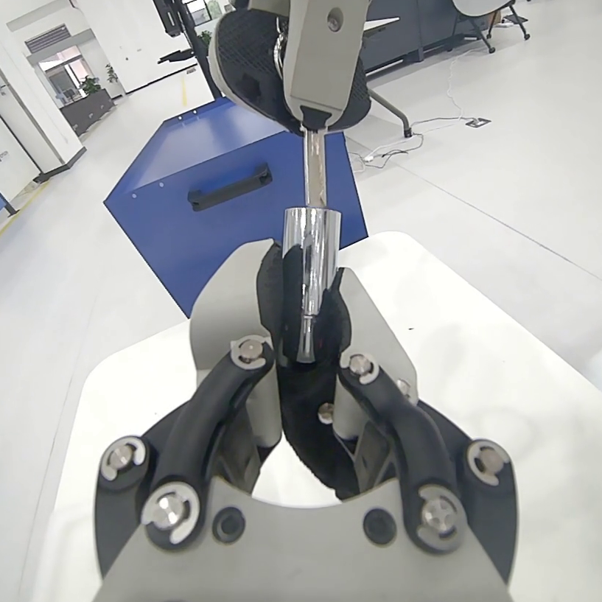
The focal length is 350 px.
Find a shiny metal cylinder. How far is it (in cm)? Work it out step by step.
Position in the image: (310, 229)
Opposite edges: (305, 362), (313, 207)
Size in the image = sqrt((313 - 305)**2 + (362 - 207)**2) = 155 px
Real size ~ 5.0 cm
Depth = focal length * real size / size in the image = 350 * 5.0 / 155 = 11.3 cm
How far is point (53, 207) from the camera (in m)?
3.97
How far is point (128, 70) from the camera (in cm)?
621.3
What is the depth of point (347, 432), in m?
0.09
